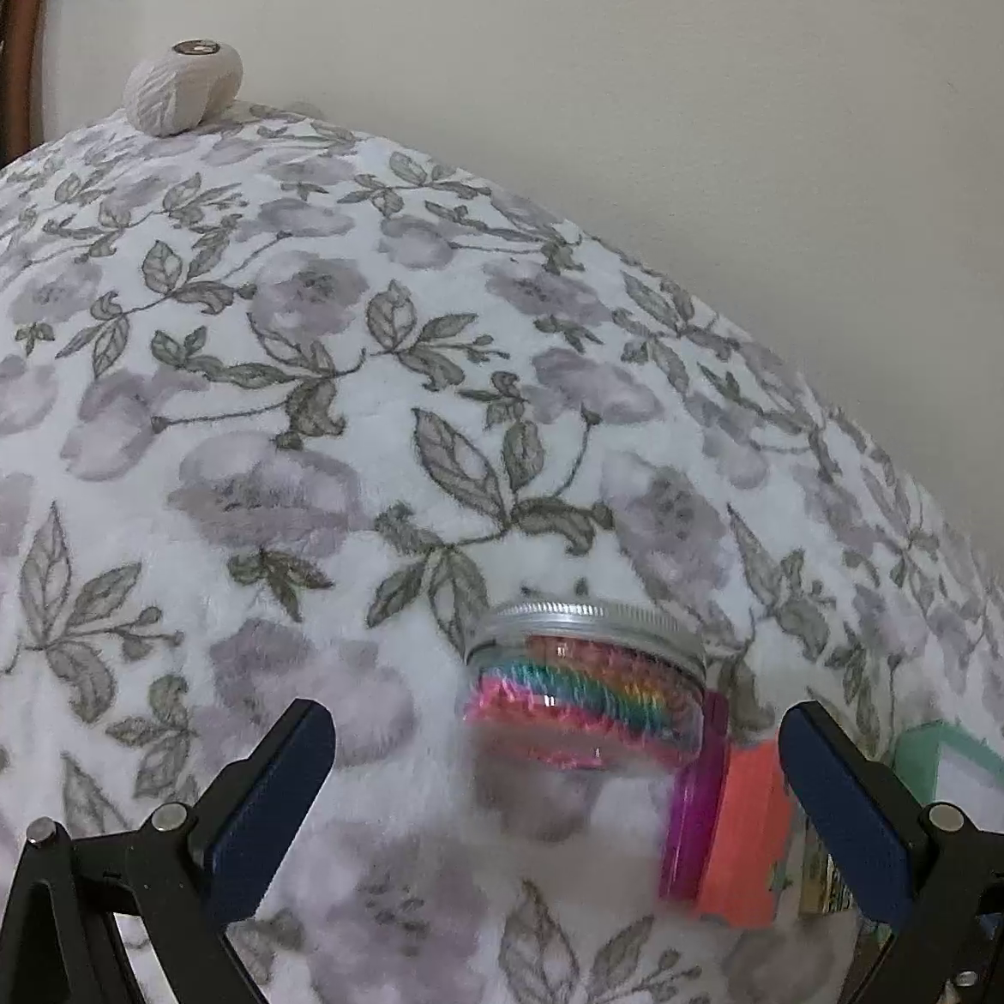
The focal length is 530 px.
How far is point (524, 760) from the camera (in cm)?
16.7
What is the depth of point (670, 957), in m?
0.149
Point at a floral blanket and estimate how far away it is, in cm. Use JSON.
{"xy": [234, 408], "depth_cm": 18.4}
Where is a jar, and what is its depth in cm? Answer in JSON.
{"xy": [567, 683], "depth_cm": 12.3}
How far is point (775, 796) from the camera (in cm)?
16.3
